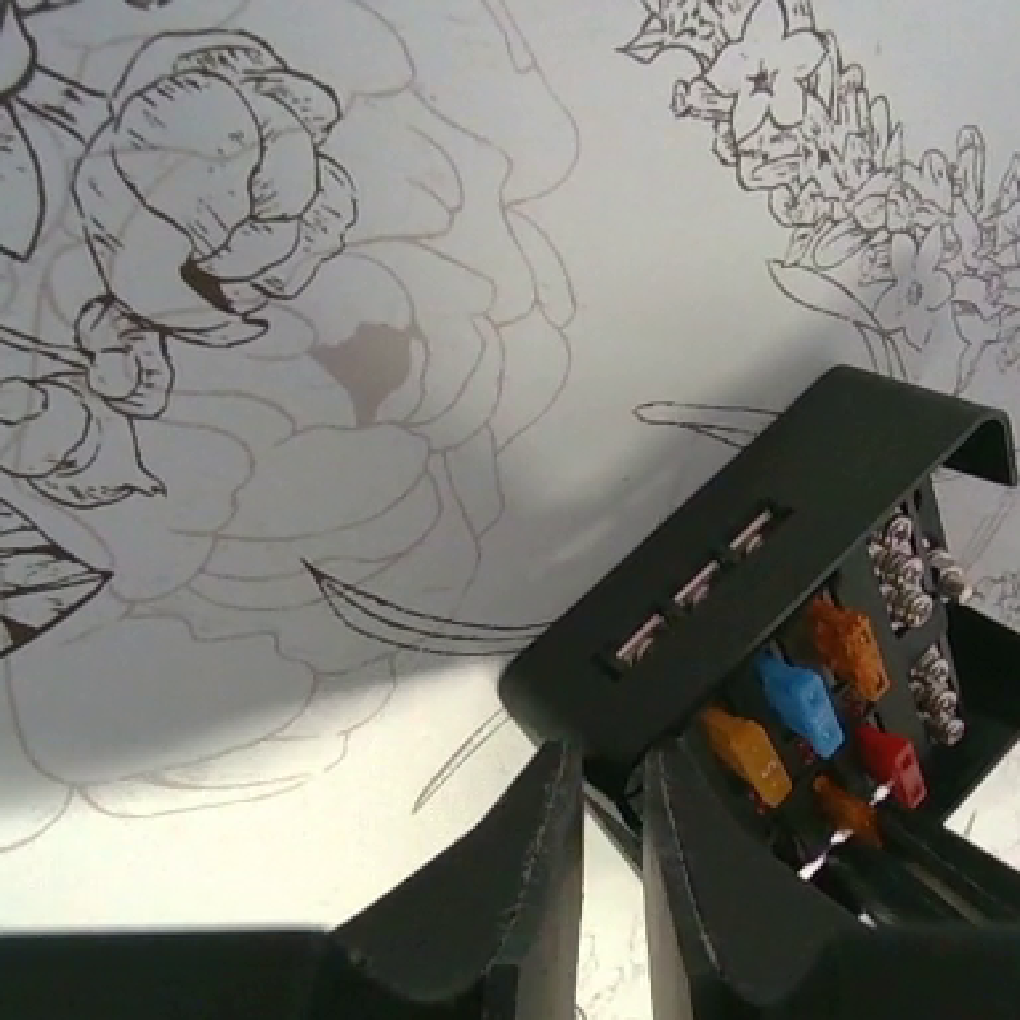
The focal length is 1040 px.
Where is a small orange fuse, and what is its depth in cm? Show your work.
Position in the image: (848, 811)
Edge pixels: (814, 790), (881, 834)
Size in the image = sqrt((881 - 814)**2 + (834 - 790)**2) = 80 px
True size ~ 1.5 cm
Distance from the camera = focal length * true size / size in the image = 1040 * 1.5 / 80 = 19.5 cm
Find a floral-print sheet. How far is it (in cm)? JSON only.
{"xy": [245, 351], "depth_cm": 12.2}
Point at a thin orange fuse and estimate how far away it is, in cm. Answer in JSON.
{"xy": [742, 745], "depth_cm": 16.3}
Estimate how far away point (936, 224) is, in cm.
18.5
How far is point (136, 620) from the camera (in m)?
0.127
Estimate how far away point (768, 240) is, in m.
0.163
